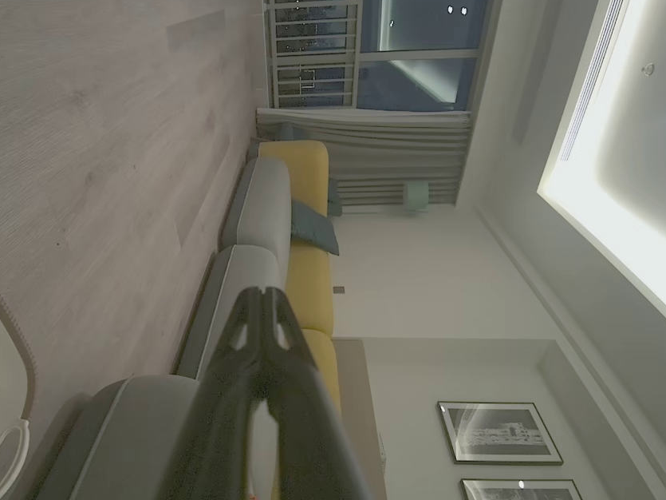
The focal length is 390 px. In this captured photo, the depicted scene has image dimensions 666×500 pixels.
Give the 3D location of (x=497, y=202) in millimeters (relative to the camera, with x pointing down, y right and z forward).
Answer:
(-518, 1767, 4553)

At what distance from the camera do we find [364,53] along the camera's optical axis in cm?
398.6

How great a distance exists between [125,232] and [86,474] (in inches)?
24.81

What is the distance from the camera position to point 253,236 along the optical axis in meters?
2.121

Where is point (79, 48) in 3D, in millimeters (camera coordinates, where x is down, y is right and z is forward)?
(-459, -570, 795)

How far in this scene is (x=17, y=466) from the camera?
390mm

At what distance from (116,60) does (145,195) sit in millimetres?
396

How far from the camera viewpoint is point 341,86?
13.567 feet

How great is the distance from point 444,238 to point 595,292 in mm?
1353

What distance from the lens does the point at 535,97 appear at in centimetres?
403.1

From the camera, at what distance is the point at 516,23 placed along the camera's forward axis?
12.107 ft

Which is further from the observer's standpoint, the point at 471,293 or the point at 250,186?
the point at 471,293

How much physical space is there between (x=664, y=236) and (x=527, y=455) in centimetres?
181.8

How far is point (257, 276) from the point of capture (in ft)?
5.973

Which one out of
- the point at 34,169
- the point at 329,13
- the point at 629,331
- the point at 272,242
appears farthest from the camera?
the point at 329,13

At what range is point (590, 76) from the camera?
337.4cm

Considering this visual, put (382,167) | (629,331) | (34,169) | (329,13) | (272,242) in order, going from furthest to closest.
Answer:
(382,167) → (329,13) → (629,331) → (272,242) → (34,169)

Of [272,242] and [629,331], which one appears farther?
[629,331]

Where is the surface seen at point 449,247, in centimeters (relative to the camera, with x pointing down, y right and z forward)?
(-2.7, 112.8, 406.5)

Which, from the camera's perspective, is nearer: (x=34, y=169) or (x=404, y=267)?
(x=34, y=169)

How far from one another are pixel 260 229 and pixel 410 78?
2.862 m

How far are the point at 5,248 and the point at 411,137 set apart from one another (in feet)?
13.257

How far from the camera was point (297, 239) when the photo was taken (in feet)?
10.505
